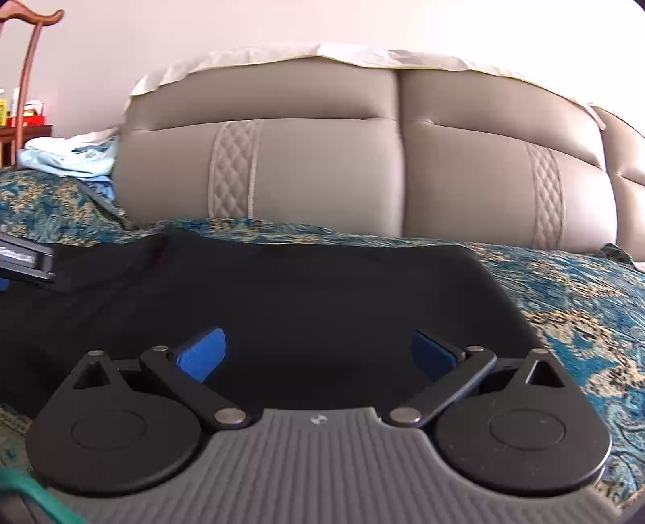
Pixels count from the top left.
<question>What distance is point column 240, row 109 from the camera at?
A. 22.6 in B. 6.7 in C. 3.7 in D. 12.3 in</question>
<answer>A. 22.6 in</answer>
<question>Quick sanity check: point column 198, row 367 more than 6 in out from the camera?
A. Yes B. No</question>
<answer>B. No</answer>
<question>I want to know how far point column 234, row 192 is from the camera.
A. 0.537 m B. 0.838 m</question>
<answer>A. 0.537 m</answer>
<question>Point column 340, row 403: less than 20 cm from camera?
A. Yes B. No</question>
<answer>A. Yes</answer>
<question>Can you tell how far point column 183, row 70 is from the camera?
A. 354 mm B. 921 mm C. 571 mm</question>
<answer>C. 571 mm</answer>
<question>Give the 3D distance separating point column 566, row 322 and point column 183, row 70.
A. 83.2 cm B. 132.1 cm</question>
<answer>A. 83.2 cm</answer>
